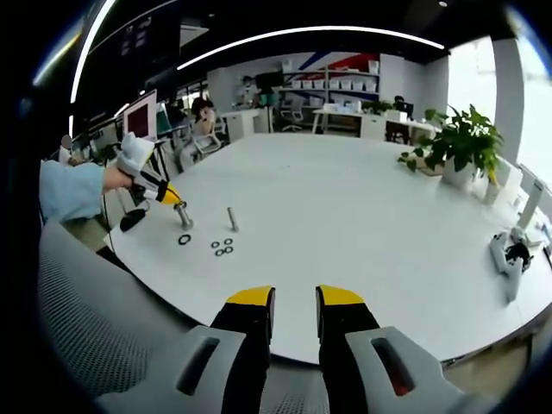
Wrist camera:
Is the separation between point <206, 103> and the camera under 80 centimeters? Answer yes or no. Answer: no
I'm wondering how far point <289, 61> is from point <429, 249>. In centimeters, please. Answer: It comes to 599 centimeters.
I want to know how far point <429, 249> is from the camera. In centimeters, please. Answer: I'd estimate 30 centimeters.
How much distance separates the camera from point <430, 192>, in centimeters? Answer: Roughly 49 centimeters from the viewpoint.
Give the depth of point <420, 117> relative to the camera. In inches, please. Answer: Somewhere near 143 inches.
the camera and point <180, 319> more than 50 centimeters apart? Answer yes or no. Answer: no
